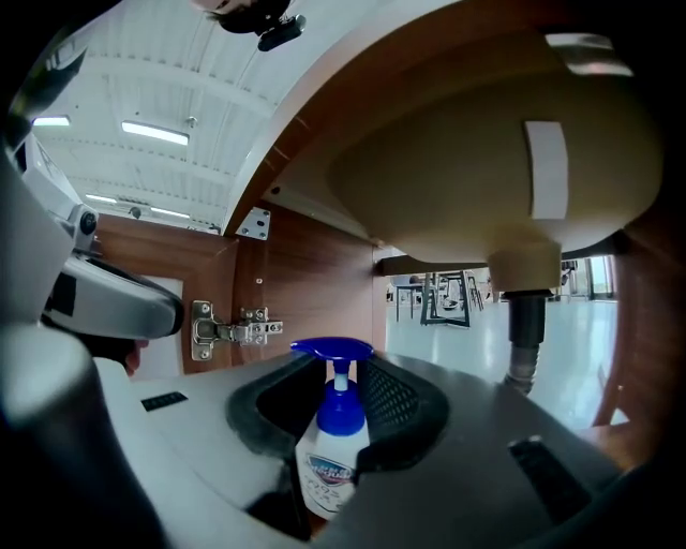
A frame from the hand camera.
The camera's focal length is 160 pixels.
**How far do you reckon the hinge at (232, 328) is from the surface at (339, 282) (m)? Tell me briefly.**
Approximately 0.201 meters.

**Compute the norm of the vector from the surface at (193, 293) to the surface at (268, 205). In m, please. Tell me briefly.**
Close to 0.154 meters.

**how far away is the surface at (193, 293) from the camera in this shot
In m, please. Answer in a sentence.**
The camera is 0.131 meters from the surface at (193, 293).

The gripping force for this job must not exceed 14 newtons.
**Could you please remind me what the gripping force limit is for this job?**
14 newtons

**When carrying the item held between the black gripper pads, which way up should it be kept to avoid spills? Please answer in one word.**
Upright

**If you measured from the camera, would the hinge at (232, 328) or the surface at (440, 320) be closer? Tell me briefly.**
The hinge at (232, 328), by the look of it.

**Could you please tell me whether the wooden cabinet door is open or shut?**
It is open.

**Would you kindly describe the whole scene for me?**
The view is from inside or just at a wooden cabinet, with a rounded beige basin and a drain pipe overhead and to the right. A gripper with black pads holds a white bottle with a blue pump top in front of the camera. Beyond the cabinet there is a bright room with ceiling lights, a pale floor and some dark-framed furniture.

